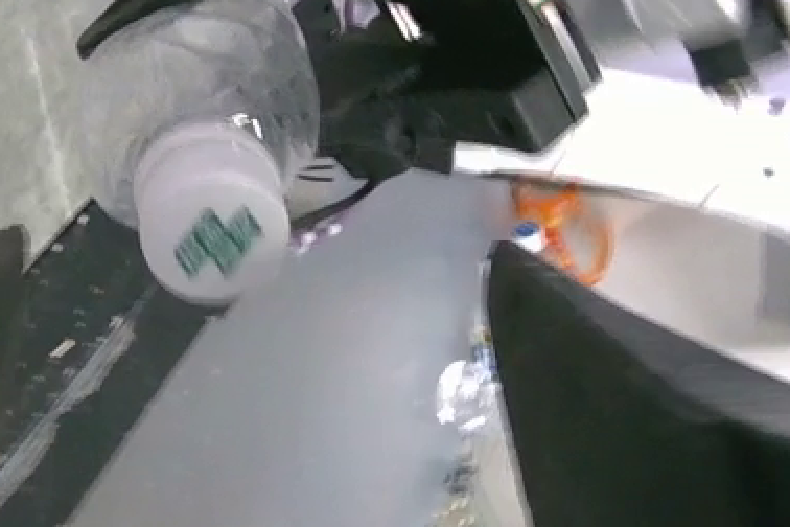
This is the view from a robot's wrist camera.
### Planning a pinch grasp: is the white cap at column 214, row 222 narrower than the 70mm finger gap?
yep

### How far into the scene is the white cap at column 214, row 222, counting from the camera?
157mm

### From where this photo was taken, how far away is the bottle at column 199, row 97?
183mm

